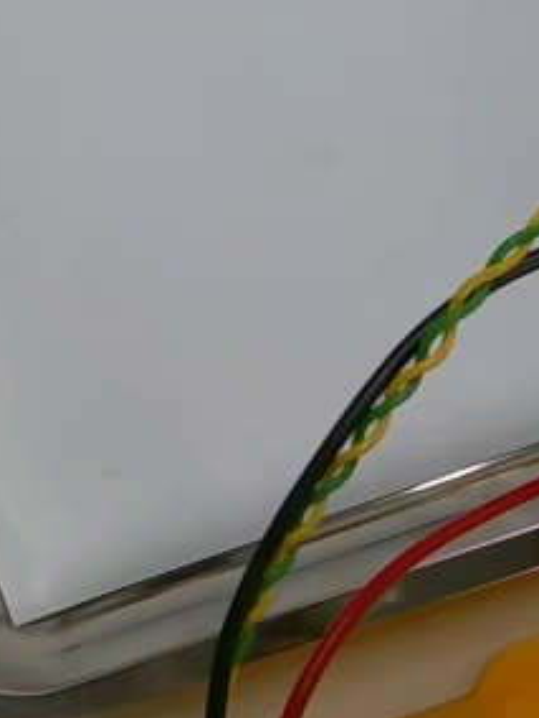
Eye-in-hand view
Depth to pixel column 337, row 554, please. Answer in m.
About 0.261 m from the camera.
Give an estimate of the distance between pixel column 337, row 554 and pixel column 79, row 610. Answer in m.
About 0.073 m.
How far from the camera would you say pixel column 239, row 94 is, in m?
Its depth is about 0.263 m.
